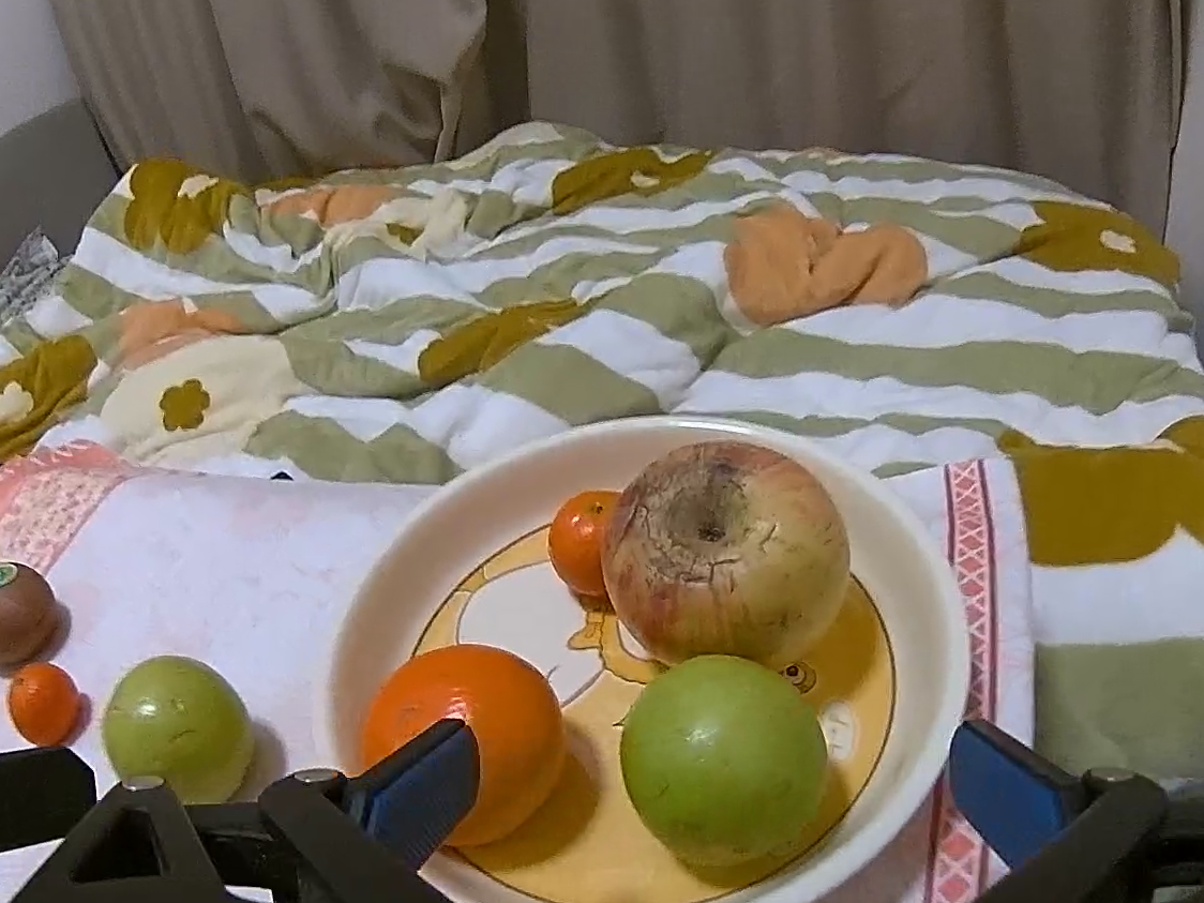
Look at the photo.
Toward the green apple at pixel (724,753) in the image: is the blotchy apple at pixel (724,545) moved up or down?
down
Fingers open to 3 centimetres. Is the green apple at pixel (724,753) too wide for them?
yep
